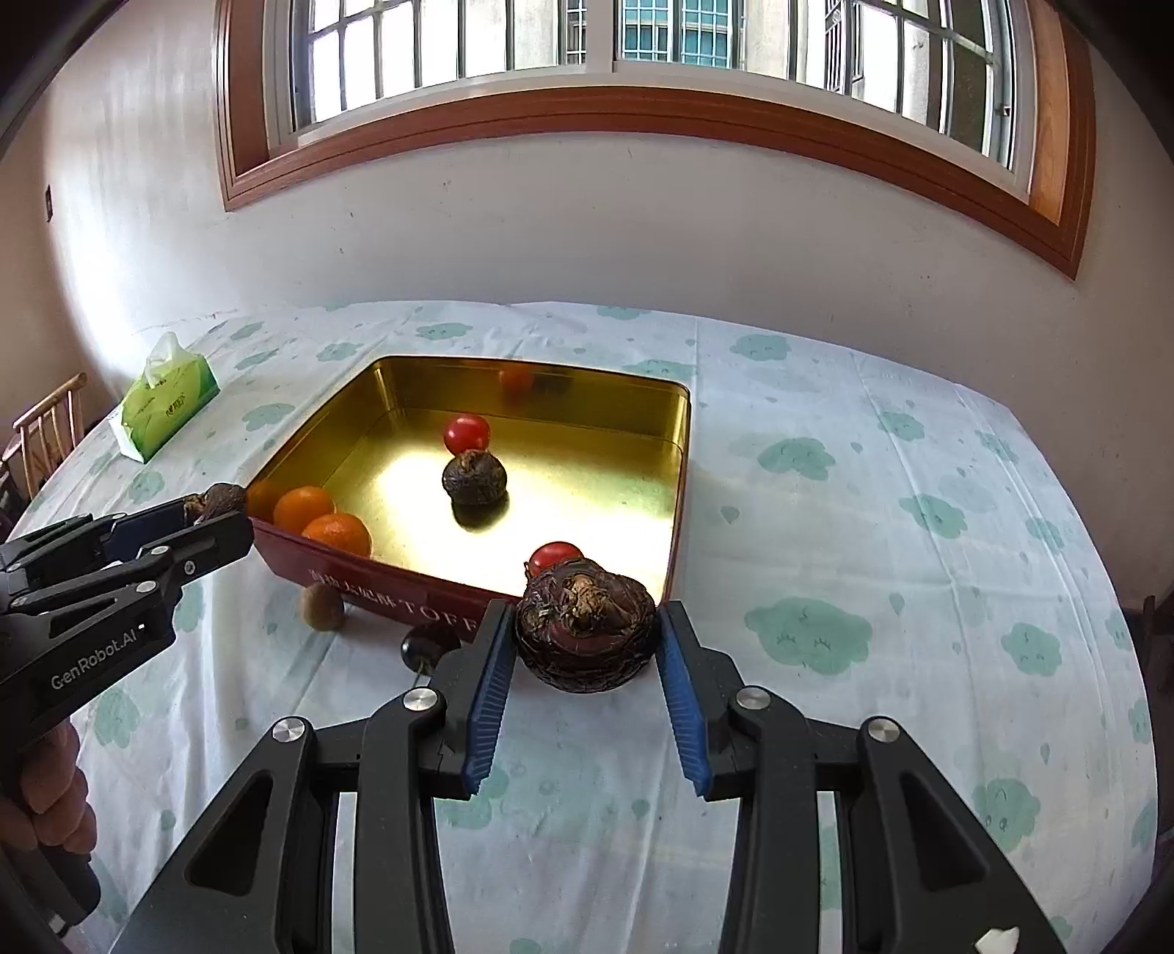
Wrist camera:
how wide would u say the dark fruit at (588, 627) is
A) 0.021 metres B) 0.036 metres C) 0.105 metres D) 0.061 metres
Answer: B
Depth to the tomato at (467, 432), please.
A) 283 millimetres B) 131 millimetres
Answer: A
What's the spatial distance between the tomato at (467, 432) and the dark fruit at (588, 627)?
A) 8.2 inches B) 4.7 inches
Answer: A
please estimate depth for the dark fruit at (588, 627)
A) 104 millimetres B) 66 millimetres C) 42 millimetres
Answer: A
